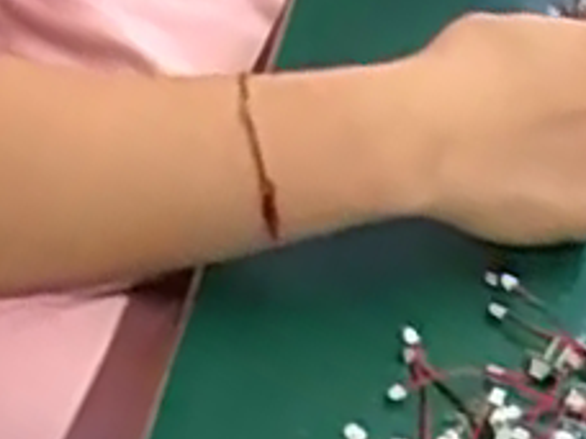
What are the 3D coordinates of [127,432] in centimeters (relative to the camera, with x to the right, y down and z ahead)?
(-7.5, 9.7, 71.5)

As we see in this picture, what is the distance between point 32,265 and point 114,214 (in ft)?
0.114

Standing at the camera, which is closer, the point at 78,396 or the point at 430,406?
the point at 430,406

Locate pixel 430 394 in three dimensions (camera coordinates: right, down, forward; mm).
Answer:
(45, 57, 501)

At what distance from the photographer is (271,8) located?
0.766 metres

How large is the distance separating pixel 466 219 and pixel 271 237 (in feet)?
0.232

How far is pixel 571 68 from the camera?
55.9cm

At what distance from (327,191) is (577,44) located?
0.113m

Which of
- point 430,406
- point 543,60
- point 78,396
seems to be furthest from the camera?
point 78,396

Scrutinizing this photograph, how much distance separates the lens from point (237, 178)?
50.7 centimetres

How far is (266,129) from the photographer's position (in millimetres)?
521

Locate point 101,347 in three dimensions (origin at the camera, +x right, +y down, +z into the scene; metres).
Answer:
(-0.089, 0.060, 0.728)

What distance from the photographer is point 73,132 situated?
502 mm

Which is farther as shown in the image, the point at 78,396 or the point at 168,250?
the point at 78,396

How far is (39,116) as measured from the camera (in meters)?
0.505

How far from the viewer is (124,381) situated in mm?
723

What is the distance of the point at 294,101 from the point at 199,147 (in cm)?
3.9

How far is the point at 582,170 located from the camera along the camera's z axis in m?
0.565

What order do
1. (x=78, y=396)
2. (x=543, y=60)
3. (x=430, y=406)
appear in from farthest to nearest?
(x=78, y=396)
(x=543, y=60)
(x=430, y=406)

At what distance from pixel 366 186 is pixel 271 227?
0.036m

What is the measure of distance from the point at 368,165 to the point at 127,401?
0.245 metres

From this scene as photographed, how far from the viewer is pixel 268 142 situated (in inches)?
20.59
